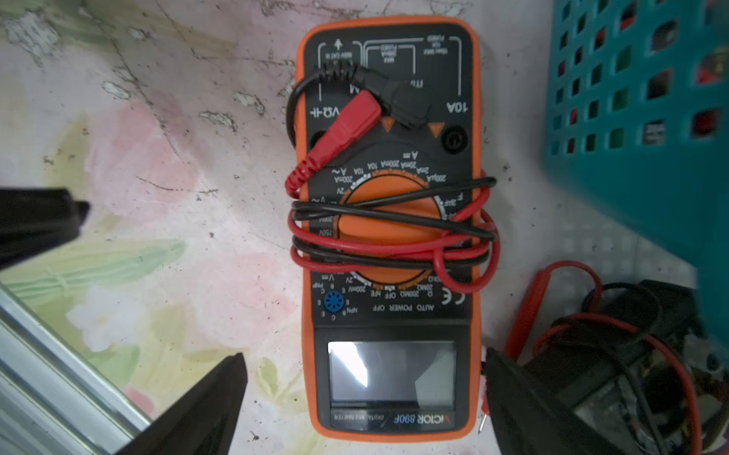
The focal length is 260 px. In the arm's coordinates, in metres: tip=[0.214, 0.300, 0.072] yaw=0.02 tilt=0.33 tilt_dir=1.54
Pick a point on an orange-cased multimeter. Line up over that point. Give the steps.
Orange-cased multimeter: at (391, 330)
Going straight down, the gripper lands at: (362, 341)
Gap right in the image ≈ 0.012 m
Gap up in the image ≈ 0.005 m
Image right, in the arm's axes = (cos(yaw), sin(yaw)) = (cos(0.02), sin(0.02)) = (1.000, 0.020)
Image up, in the arm's axes = (-sin(yaw), cos(yaw)) = (-0.020, 1.000)
Move = gap right * image right + gap up * image up = 0.012 * (1.000, 0.020) + 0.005 * (-0.020, 1.000) = (0.012, 0.005) m
Target = tip + move = (0.214, 0.300) + (0.012, 0.005) = (0.226, 0.305) m
Length of the move = sqrt(0.012^2 + 0.005^2) = 0.013 m
Already lined up (within 0.02 m)? 0.013 < 0.02, so yes
